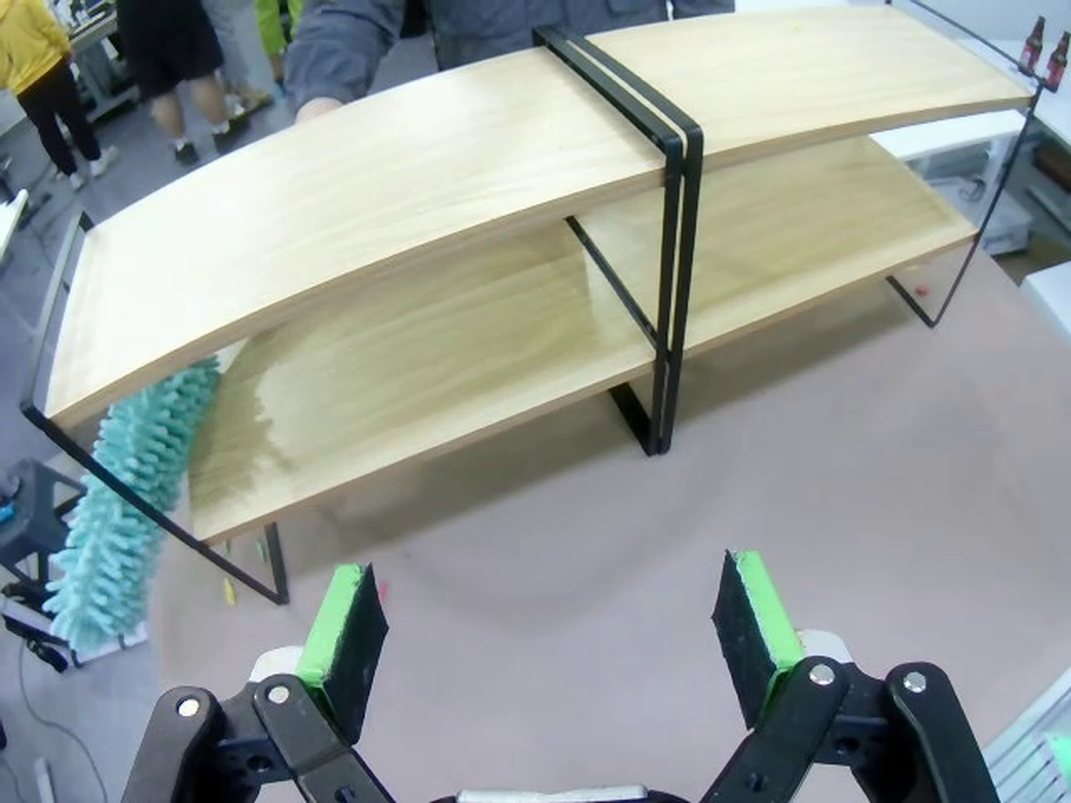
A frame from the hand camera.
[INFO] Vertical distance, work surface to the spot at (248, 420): 15.7 centimetres
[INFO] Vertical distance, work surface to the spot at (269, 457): 15.8 centimetres
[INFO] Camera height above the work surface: 54.8 centimetres
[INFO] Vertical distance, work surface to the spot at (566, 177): 33.9 centimetres
